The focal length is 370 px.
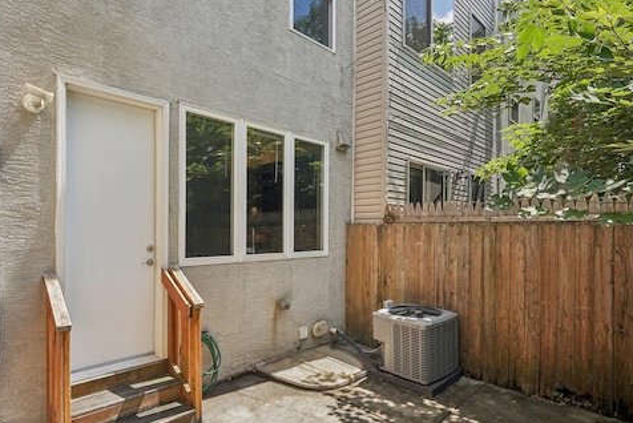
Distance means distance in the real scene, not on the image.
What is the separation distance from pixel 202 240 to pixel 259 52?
223cm

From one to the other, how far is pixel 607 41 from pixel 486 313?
284 cm

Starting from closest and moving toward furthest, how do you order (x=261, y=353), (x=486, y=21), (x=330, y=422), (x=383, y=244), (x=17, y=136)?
(x=17, y=136)
(x=330, y=422)
(x=261, y=353)
(x=383, y=244)
(x=486, y=21)

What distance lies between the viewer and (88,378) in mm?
2756

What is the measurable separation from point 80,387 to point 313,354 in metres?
2.63

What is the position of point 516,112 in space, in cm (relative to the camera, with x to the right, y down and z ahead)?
(518, -255, 1005)

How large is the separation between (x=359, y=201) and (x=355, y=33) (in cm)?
254

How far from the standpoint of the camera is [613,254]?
11.4 ft

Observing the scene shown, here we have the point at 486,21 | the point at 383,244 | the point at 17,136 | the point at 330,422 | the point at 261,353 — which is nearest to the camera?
the point at 17,136

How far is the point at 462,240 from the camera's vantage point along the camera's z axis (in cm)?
439

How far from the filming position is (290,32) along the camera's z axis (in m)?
4.64

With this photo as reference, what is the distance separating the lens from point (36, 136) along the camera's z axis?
2.63 metres

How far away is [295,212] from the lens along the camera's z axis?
4.71m

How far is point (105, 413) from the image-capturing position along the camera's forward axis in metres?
2.59

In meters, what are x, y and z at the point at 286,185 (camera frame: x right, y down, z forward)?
(-0.39, -0.31, 4.58)

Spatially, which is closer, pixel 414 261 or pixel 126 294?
pixel 126 294

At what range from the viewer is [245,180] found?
4.05 m

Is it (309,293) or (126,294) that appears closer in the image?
(126,294)

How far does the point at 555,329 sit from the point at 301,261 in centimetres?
281

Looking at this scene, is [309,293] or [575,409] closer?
[575,409]

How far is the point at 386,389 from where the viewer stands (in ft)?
12.5

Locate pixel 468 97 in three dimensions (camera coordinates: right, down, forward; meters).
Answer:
(1.81, -1.35, 4.60)

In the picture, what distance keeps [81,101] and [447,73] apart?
6.22m
